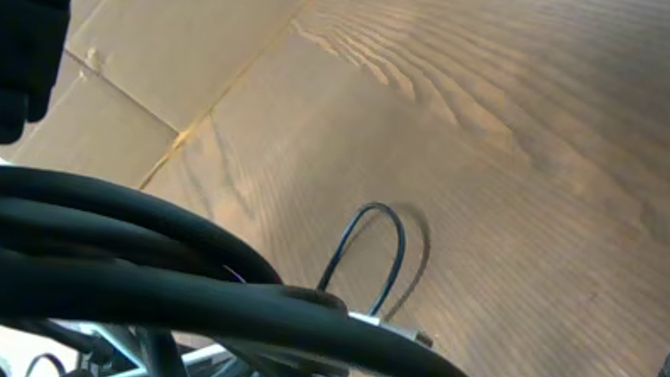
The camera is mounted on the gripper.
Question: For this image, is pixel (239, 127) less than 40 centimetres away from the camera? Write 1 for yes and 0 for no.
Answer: 0

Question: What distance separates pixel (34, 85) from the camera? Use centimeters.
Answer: Somewhere near 18.0 centimetres.

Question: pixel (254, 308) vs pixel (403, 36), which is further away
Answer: It's pixel (403, 36).

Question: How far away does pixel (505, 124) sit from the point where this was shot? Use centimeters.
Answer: It's 34.9 centimetres away.

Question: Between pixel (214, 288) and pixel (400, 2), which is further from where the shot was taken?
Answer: Looks like pixel (400, 2).

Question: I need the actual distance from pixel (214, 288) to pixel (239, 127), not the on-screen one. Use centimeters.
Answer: Looks like 68.4 centimetres.

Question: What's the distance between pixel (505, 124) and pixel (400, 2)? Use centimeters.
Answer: They're about 30.3 centimetres apart.

